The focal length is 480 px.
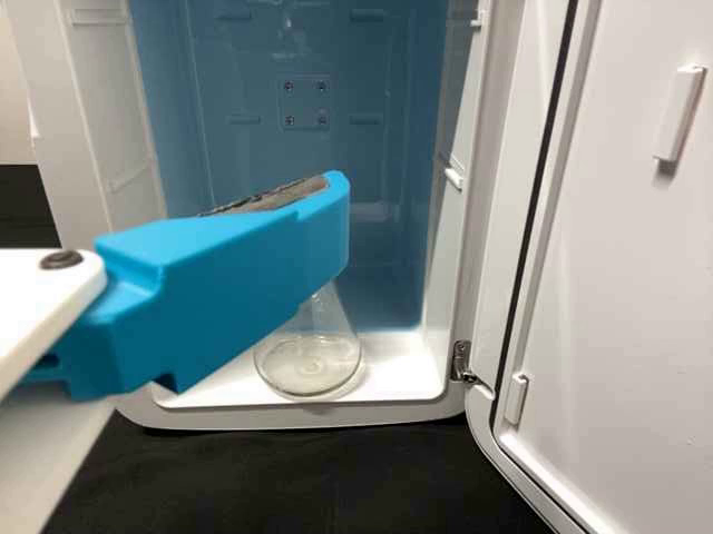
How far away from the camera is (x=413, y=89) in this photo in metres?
0.443

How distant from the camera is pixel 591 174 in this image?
0.740 ft

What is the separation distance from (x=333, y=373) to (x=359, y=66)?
27.4 cm

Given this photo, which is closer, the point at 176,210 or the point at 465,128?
the point at 465,128

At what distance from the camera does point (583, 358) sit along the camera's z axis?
25.1 centimetres

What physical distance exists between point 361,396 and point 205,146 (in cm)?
27.5

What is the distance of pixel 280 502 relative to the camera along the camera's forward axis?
1.039 feet

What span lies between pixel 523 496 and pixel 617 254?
17.9 centimetres

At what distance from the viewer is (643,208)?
0.678 ft

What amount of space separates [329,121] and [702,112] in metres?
0.331

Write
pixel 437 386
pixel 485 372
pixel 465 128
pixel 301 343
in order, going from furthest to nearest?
pixel 301 343
pixel 437 386
pixel 485 372
pixel 465 128

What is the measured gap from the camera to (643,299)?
0.215 meters

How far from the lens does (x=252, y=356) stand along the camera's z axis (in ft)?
1.315

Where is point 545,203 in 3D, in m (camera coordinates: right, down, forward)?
(0.097, -0.033, 0.245)

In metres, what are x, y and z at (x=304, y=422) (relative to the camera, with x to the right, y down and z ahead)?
(-0.036, 0.116, 0.364)

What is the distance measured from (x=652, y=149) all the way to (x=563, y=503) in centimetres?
19.9

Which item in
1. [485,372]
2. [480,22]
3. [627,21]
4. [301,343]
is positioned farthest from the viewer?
[301,343]

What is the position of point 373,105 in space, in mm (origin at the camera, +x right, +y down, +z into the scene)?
(20, -153, 458)

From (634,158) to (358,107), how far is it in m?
0.295

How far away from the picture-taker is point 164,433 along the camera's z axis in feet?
1.202

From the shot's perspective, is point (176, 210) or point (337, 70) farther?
point (337, 70)

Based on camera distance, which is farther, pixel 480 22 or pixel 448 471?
pixel 448 471

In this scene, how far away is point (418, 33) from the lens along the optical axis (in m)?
0.423
